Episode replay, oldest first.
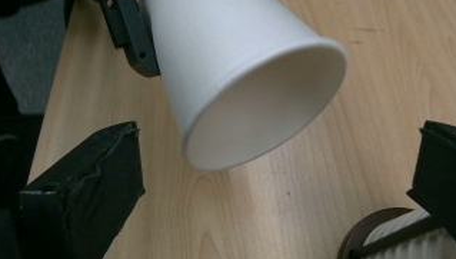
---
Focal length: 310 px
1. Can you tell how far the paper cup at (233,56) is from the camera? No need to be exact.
10 centimetres.
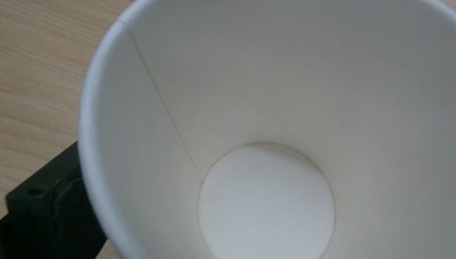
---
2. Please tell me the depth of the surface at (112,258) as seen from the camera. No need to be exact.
13 centimetres.
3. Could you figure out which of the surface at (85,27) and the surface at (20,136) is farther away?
The surface at (85,27).
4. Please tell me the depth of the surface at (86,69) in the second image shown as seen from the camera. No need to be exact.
18 centimetres.
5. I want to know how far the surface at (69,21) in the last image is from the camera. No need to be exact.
20 centimetres.
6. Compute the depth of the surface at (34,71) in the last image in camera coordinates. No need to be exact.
18 centimetres.
